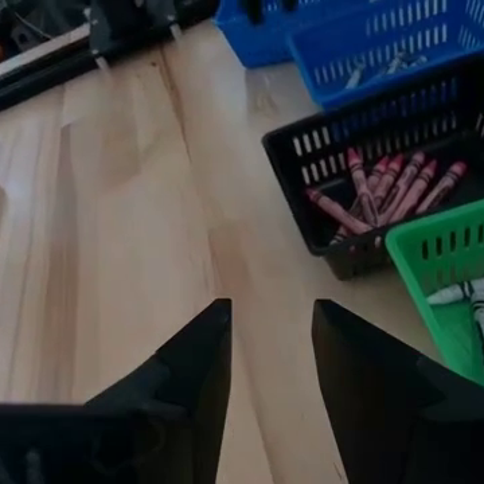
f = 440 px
Distance the end effector must still advance to draw level with the pinkish-red crayon near x=328, y=202? In inches, please.
=> 7.3 in.
Straight-line distance, gripper fingertips to the black tray near x=471, y=114? In inches, please.
=> 10.6 in away.
For a straight-on approach to the pinkish crayon near x=456, y=170, what lateral and vertical repositioning does the gripper need first? In inches, please.
=> 5.2 in right and 0.2 in up, then it's aligned.
What left-right shift would put the TCP in line with the pinkish-red crayon near x=328, y=202? In inches, please.
=> Close to 2.0 in right.
